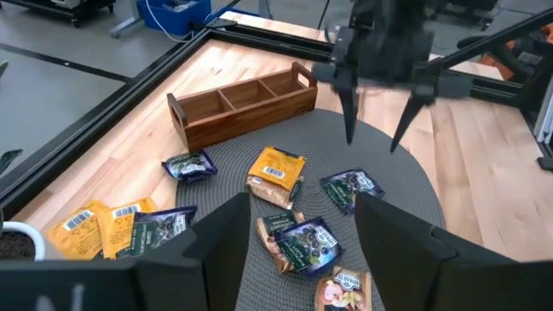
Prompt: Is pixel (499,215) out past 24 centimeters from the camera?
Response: yes

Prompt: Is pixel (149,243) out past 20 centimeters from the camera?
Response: yes

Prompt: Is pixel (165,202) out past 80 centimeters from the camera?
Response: no

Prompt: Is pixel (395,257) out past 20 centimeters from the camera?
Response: no

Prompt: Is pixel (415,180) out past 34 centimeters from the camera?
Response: yes

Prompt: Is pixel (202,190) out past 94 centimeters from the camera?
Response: no

